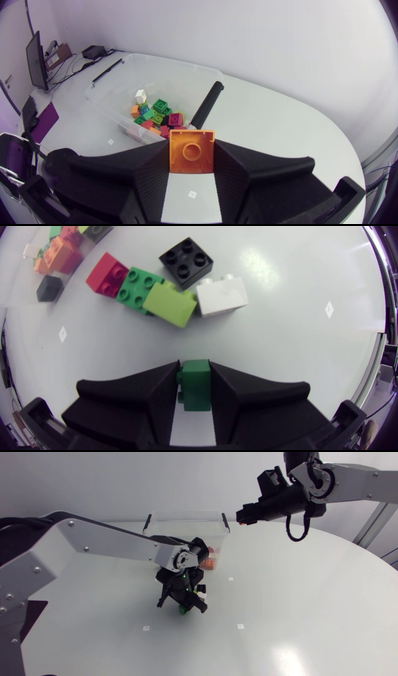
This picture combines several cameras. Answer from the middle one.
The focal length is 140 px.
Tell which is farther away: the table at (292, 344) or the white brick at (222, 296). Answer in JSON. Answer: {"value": "table"}
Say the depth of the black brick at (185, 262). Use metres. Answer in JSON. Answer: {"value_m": 0.102}
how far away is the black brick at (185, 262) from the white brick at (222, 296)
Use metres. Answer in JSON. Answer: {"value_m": 0.043}
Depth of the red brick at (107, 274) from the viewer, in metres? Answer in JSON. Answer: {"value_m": 0.090}
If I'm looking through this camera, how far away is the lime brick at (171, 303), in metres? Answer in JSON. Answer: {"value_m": 0.088}
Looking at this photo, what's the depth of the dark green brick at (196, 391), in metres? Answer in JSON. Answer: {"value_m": 0.090}
